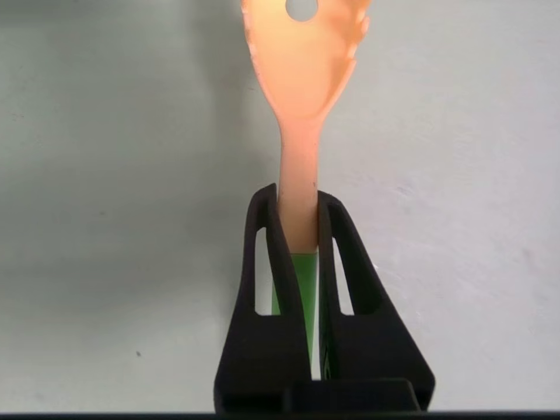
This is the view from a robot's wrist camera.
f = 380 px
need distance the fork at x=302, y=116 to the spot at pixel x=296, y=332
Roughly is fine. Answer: Approx. 83 millimetres.
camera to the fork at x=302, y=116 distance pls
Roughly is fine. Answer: Approx. 145 millimetres.
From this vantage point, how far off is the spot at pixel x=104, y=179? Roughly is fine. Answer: Approx. 150 millimetres.
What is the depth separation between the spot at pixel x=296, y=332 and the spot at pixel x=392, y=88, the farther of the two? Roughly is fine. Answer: Approx. 62 millimetres.
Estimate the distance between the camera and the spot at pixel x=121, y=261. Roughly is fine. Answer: Approx. 156 millimetres.
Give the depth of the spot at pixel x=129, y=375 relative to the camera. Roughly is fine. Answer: Approx. 164 millimetres.
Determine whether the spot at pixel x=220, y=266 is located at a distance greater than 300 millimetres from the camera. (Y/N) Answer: N.
